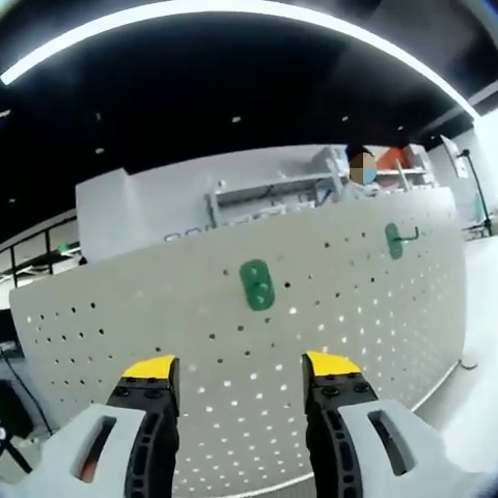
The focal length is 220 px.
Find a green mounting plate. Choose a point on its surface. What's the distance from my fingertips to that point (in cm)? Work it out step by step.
Where the fingertips would meet: pixel (232, 339), depth ≈ 12.4 cm
Green mounting plate: pixel (256, 284), depth ≈ 19.3 cm
Ahead = object depth − fingertip depth = 19.3 − 12.4 = 6.9 cm
Right of the fingertips ≈ 2.0 cm
Down from the fingertips ≈ -2.3 cm
Straight-line distance = √(ahead² + right² + down²) = √(6.9² + 2.0² + (-2.3)²) = 7.5 cm
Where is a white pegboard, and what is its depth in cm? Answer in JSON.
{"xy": [171, 342], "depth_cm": 17.9}
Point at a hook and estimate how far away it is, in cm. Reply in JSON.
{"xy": [397, 239], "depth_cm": 22.0}
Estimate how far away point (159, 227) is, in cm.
260.6
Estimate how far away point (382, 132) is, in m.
2.754
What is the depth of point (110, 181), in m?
2.388
